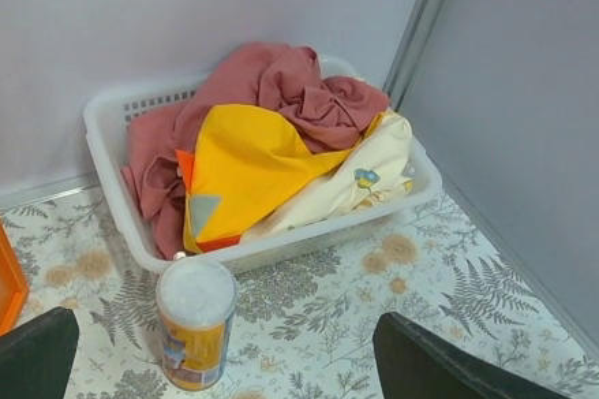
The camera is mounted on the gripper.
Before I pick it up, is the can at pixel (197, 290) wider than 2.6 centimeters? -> yes
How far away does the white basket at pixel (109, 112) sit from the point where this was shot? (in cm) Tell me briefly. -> The estimated depth of the white basket at pixel (109, 112) from the camera is 61.8 centimeters.
